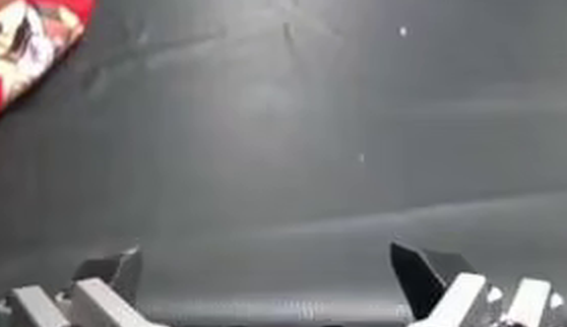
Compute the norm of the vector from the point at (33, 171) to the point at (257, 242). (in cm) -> around 13.6 centimetres
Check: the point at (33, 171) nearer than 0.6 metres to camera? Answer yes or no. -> yes
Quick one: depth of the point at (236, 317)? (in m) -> around 0.304 metres
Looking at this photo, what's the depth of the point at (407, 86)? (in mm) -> around 511 millimetres
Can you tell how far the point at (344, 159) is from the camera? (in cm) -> around 42.0 centimetres
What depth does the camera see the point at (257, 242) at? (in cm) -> around 34.7 centimetres
